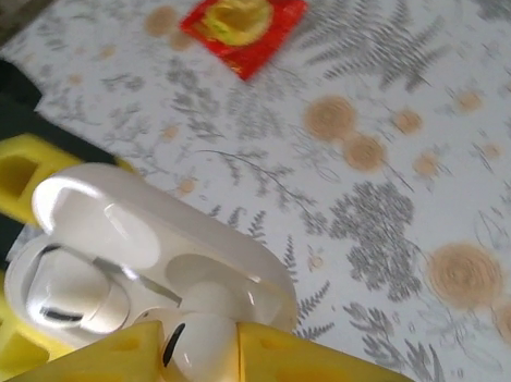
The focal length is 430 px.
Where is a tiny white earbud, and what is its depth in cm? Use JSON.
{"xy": [72, 295], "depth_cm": 8.8}
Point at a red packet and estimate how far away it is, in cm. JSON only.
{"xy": [241, 23], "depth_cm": 38.9}
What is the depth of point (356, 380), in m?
0.07
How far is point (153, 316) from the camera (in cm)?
9.3
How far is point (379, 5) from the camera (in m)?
0.36
